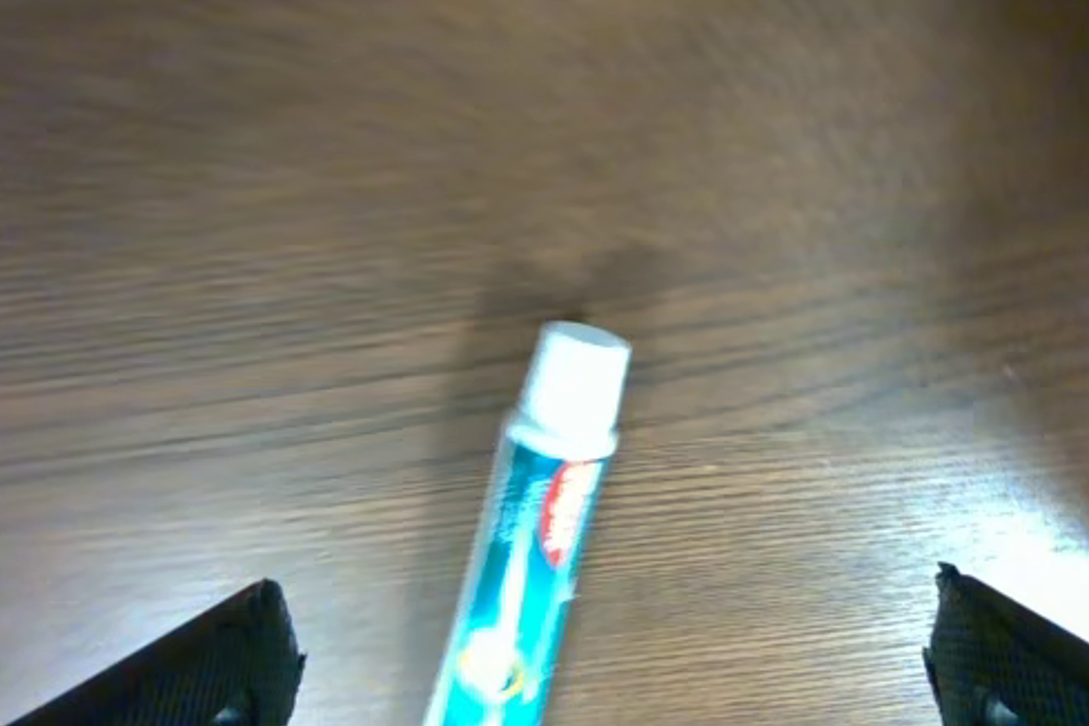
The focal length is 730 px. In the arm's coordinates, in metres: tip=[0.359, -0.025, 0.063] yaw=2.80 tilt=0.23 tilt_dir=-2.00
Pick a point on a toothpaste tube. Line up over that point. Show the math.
Toothpaste tube: pixel (560, 437)
Where the gripper would land: (608, 456)
Offset right in the image ~ -0.010 m
Offset up in the image ~ 0.006 m
Image right, in the arm's axes = (cos(yaw), sin(yaw)) = (cos(2.80), sin(2.80)) = (-0.942, 0.335)
Image up, in the arm's axes = (-sin(yaw), cos(yaw)) = (-0.335, -0.942)
Move = offset right * image right + offset up * image up = -0.010 * (-0.942, 0.335) + 0.006 * (-0.335, -0.942) = (0.007, -0.009) m
Target = tip + move = (0.359, -0.025) + (0.007, -0.009) = (0.366, -0.034) m
Length of the move = sqrt(0.007**2 + (-0.009)**2) = 0.011 m
Already lined up (within 0.02 m)? 0.011 < 0.02, so yes
